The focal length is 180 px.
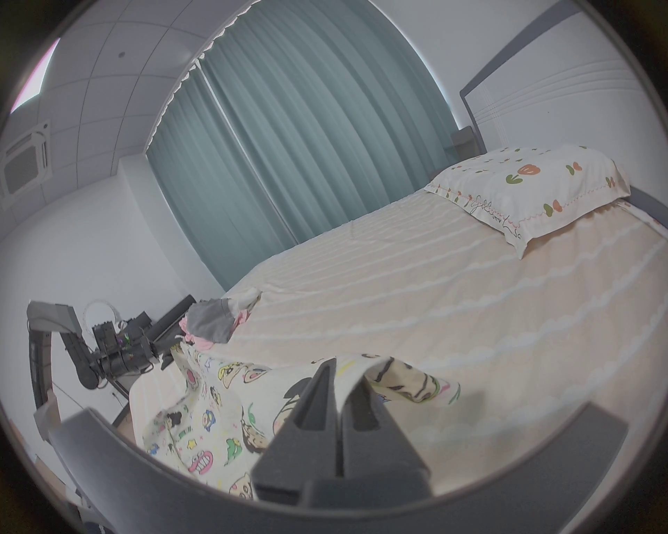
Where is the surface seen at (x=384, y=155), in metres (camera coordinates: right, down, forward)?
(0.377, -0.833, 1.185)

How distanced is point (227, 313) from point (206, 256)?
7.139 ft

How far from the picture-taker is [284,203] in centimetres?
157.8

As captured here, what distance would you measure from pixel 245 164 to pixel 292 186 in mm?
537

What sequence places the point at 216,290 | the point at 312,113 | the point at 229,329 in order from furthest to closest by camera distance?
the point at 216,290 > the point at 312,113 > the point at 229,329

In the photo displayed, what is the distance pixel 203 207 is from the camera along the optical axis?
71.58 inches

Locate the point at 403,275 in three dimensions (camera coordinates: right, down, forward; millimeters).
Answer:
(140, 15, 350)

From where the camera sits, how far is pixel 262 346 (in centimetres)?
37.5

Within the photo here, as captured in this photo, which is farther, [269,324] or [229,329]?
[229,329]

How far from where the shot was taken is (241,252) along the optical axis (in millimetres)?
2009

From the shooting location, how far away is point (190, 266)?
213.3 centimetres

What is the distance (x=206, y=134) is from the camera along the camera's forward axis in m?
1.357

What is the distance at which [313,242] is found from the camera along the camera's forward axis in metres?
1.183

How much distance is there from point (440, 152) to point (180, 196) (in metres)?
2.924

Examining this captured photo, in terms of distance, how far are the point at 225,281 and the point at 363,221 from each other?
7.376 feet

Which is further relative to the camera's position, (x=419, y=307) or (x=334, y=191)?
(x=334, y=191)

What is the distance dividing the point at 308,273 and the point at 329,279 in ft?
0.543

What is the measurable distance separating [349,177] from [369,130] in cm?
39.4

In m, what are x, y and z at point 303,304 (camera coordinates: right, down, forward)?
(-0.080, 0.095, 0.463)

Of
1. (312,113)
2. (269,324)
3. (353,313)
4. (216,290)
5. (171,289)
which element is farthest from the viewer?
(216,290)

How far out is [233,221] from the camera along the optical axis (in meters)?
1.810

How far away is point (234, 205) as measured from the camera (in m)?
1.704

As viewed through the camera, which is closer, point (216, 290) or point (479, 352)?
point (479, 352)
